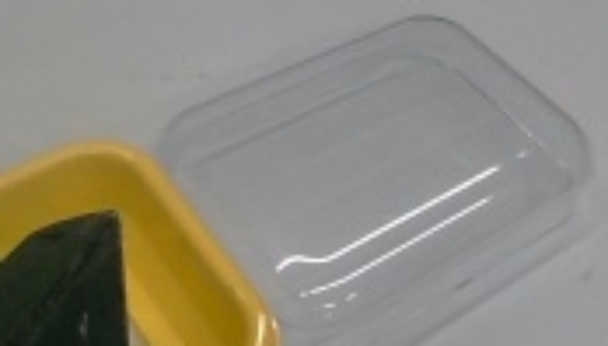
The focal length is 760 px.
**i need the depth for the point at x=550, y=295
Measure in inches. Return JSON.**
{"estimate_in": 13.4}

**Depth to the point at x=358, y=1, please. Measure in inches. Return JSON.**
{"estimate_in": 18.0}

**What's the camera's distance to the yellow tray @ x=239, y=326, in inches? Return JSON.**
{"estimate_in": 11.2}

